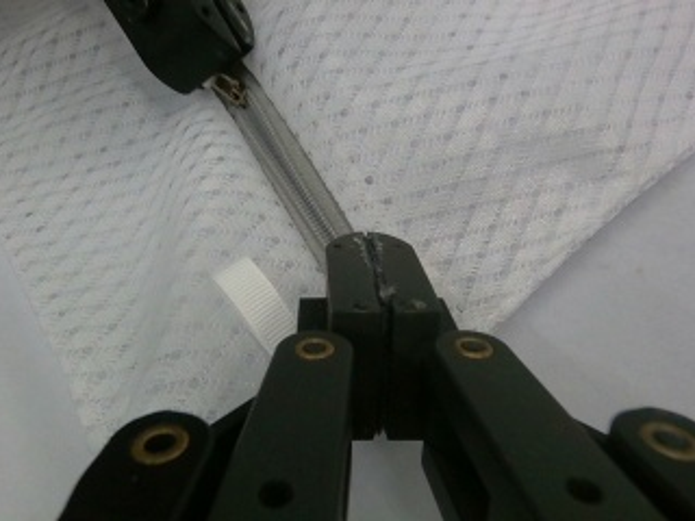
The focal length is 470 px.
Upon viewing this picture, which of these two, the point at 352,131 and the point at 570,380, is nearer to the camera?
the point at 570,380

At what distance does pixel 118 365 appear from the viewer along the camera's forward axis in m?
0.11

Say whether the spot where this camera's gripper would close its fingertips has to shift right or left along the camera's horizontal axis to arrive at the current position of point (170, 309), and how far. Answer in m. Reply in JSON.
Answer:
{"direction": "left", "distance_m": 0.048}

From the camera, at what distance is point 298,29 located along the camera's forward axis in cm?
14.4

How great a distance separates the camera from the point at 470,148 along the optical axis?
0.410ft

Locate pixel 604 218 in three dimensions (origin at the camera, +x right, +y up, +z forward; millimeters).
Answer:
(62, 10, 115)

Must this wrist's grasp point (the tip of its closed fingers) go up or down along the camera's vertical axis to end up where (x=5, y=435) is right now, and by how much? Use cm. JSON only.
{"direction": "down", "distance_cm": 3.6}

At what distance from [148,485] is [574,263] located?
0.328 ft

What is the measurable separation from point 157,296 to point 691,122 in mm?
145

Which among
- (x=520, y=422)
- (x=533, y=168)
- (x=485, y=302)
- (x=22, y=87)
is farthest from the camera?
(x=22, y=87)

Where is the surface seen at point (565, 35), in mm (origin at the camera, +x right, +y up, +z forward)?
(64, 66, 140)

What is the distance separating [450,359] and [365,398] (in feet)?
0.06

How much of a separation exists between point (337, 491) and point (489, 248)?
7.6cm

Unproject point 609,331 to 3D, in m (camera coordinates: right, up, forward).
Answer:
(0.057, -0.016, 0.104)

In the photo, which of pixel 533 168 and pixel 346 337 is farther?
pixel 533 168

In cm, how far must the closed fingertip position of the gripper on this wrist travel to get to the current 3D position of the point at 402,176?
3.2

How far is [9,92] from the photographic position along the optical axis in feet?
0.53

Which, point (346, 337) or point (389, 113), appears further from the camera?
point (389, 113)

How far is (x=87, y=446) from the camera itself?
107 millimetres

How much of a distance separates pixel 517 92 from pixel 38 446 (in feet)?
0.50

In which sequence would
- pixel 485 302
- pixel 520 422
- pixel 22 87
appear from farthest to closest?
pixel 22 87 → pixel 485 302 → pixel 520 422

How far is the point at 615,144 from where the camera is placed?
122mm

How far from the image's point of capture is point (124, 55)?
155 mm

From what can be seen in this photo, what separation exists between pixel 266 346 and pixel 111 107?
11.0 centimetres

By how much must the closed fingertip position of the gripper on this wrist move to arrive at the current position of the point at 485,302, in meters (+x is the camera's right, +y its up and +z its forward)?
(0.022, -0.002, -0.016)

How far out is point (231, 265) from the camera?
97mm

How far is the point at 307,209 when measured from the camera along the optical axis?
122 millimetres
